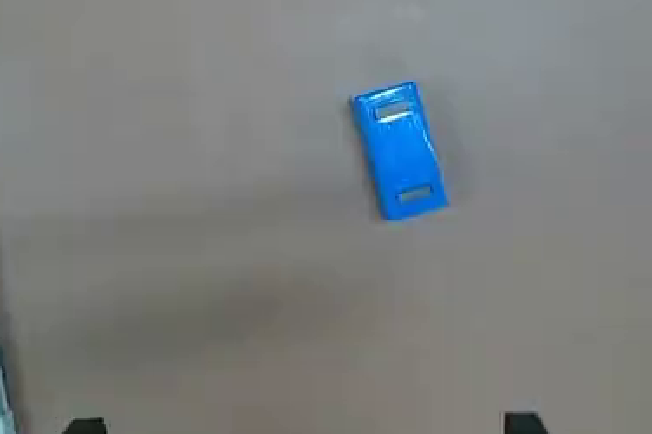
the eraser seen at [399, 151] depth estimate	550 mm
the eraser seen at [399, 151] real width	57 mm
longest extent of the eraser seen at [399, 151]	108 mm
